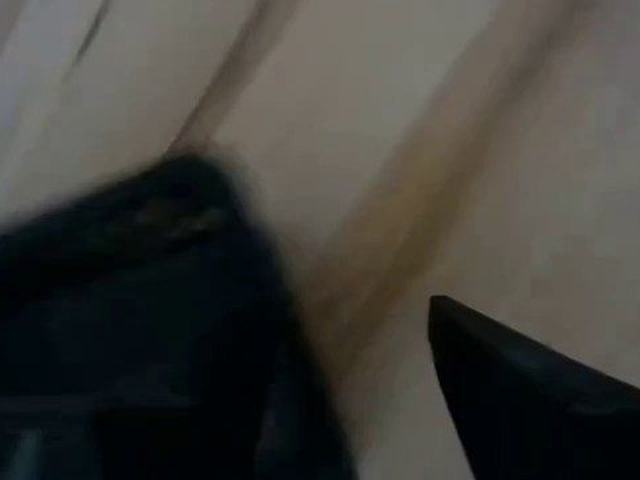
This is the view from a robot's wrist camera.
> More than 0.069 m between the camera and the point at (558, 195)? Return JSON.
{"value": true}
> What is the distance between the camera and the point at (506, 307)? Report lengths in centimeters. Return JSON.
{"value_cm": 11.9}
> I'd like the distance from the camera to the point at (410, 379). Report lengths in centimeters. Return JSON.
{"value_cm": 12.6}
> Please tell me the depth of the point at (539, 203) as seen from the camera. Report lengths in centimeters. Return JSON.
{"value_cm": 11.4}
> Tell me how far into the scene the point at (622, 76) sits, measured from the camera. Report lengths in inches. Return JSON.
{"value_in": 4.2}
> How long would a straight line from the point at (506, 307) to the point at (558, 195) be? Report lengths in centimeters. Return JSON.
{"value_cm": 3.3}
